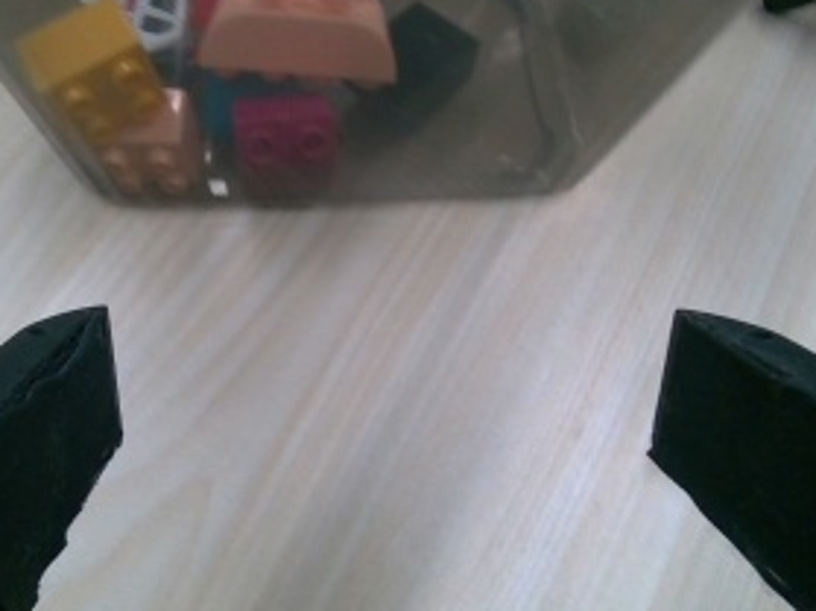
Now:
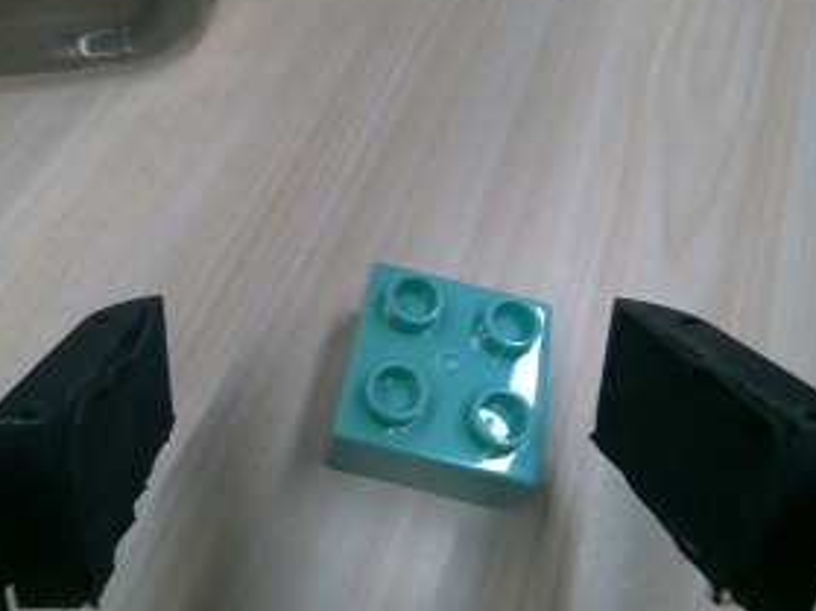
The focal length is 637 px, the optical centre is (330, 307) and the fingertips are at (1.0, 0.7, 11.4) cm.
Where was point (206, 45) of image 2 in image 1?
[583, 183]
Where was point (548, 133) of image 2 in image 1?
[805, 266]
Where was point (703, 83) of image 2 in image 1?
out of view
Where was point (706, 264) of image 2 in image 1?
out of view
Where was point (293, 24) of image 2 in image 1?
[637, 170]
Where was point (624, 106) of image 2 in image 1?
out of view
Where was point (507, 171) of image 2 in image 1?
[776, 292]
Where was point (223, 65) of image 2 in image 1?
[595, 198]
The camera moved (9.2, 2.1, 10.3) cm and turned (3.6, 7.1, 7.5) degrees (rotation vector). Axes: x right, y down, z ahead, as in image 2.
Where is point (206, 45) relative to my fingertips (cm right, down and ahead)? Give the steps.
Match in image 1: (583, 183)
Lens distortion: small
Without the rotation = (583, 183) rotated by (-3.6, -7.1, -7.5) degrees = (479, 203)
Disparity in x = 479 − 206 = 273 px
Pixels from centre = 479 − 330 = 149 px
Depth = (focal length × move right − pixels from centre × move ahead) ÷ disparity = (637 × 9.2 − 149 × 10.3) ÷ 273 = (5860.4 − 1534.7) ÷ 273 = 4325.7 ÷ 273 = 15.8 cm
Right of the camera = (x − centre x) × depth ÷ focal length = (206 − 330) × 15.8 ÷ 637 = -3.1 cm
Down from the camera = (y − centre y) × depth ÷ focal length = (45 − 307) × 15.8 ÷ 637 = -6.5 cm
Offset = (right, down, depth) − fingertips = (-3.1, -6.5, 15.8) − (1.0, 0.7, 11.4) = (-4.1, -7.2, 4.4) cm
Is that point where the fingertips would close? no
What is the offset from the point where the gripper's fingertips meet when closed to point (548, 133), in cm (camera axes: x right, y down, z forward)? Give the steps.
Match in image 1: (805, 266)
Lens distortion: small
Without the rotation = (805, 266) rotated by (-3.6, -7.1, -7.5) degrees = (684, 256)
Disparity in x = 684 − 548 = 136 px
Pixels from centre = 684 − 330 = 354 px
Depth = (focal length × move right − pixels from centre × move ahead) ÷ disparity = (637 × 9.2 − 354 × 10.3) ÷ 136 = (5860.4 − 3646.2) ÷ 136 = 2214.2 ÷ 136 = 16.3 cm
Right of the camera = (x − centre x) × depth ÷ focal length = (548 − 330) × 16.3 ÷ 637 = 5.6 cm
Down from the camera = (y − centre y) × depth ÷ focal length = (133 − 307) × 16.3 ÷ 637 = -4.5 cm
Offset = (right, down, depth) − fingertips = (5.6, -4.5, 16.3) − (1.0, 0.7, 11.4) = (4.6, -5.2, 4.9) cm
Is that point where the fingertips would close? no
